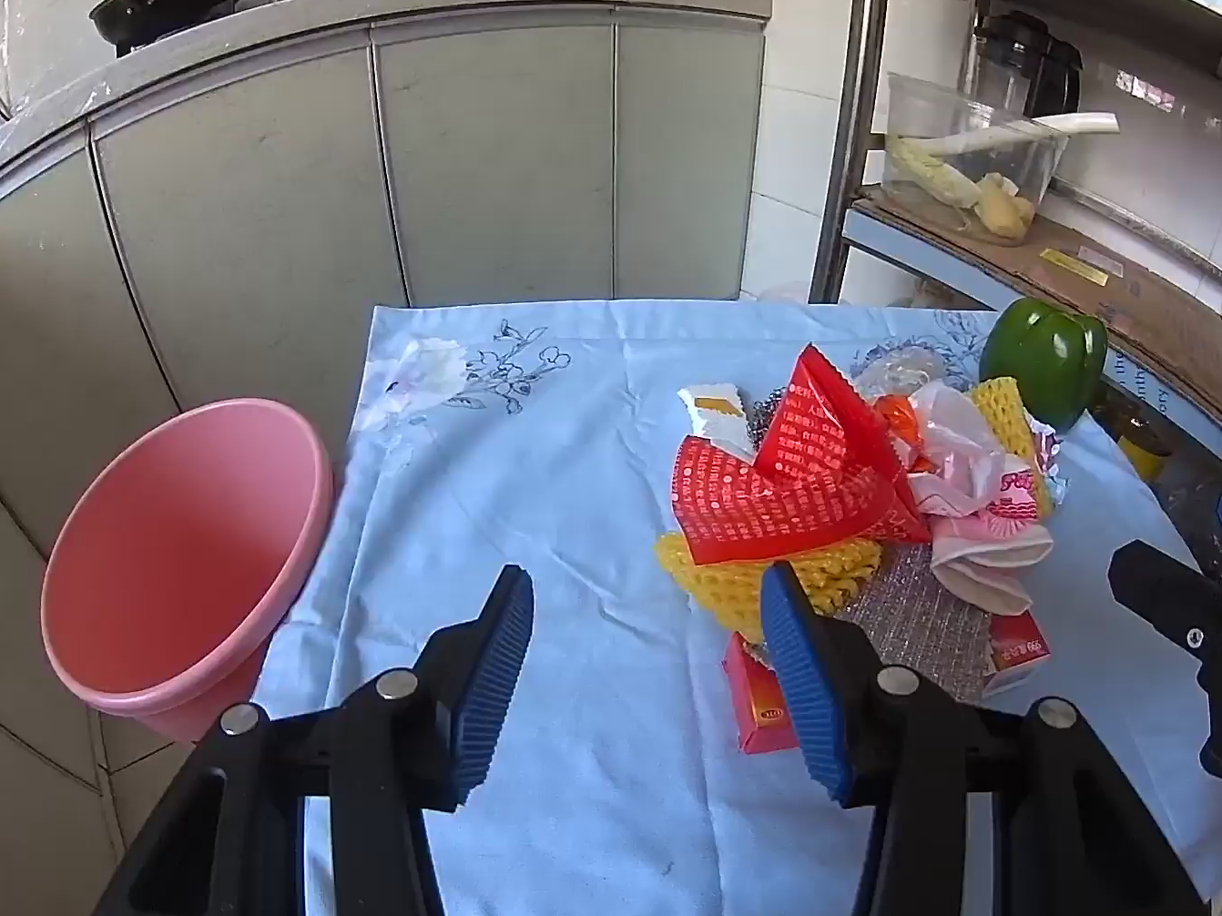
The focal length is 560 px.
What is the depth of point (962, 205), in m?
0.555
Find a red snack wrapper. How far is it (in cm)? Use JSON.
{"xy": [823, 481], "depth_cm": 16.6}
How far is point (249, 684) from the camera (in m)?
0.188
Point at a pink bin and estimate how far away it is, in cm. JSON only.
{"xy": [176, 567], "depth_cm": 30.5}
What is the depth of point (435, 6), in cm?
54.1
